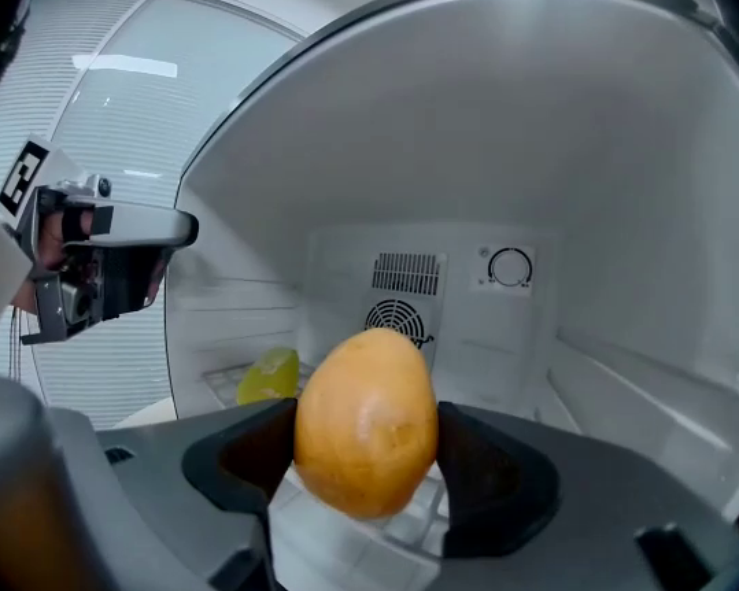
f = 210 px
Input: Where along the depth axis is pixel (373,224), counting from the camera? Reply in plain English.
Output: Roughly 27.6 cm.
Input: Where along the depth axis is pixel (521,310), counting from the camera? Reply in plain English.
Output: Roughly 18.8 cm.
Input: Where along the depth axis is pixel (229,194), counting from the camera? Reply in plain English.
Output: Roughly 20.6 cm.
Input: Where along the depth axis is pixel (248,391), counting from the camera? Reply in plain English.
Output: Roughly 15.2 cm.
Input: Where along the depth axis is pixel (447,162), counting from the camera? Reply in plain English.
Output: Roughly 12.1 cm.
Input: Where along the depth axis is pixel (477,143), counting from the camera? Reply in plain English.
Output: Roughly 9.4 cm.
Input: What is the distance between the camera and pixel (431,486)? Reply in plain English.
Output: Close to 22.0 cm.
Input: How far does pixel (477,143) sit from pixel (431,486)? Reply in plain English.
Output: roughly 37.5 cm
